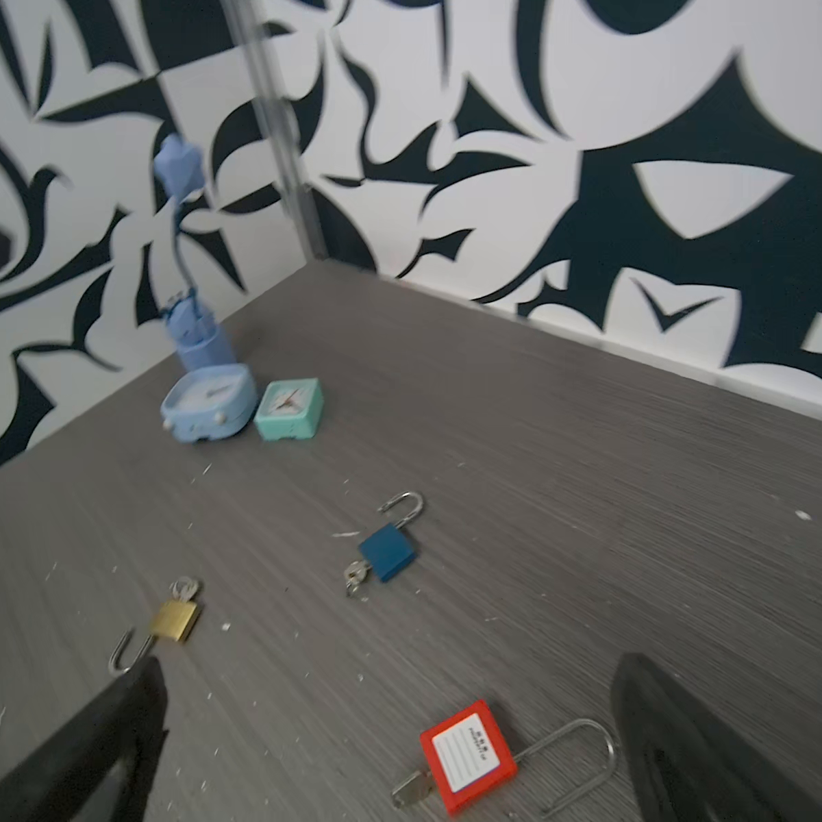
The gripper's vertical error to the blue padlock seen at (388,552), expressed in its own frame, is 18 cm down.
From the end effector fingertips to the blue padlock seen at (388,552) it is 29 cm.
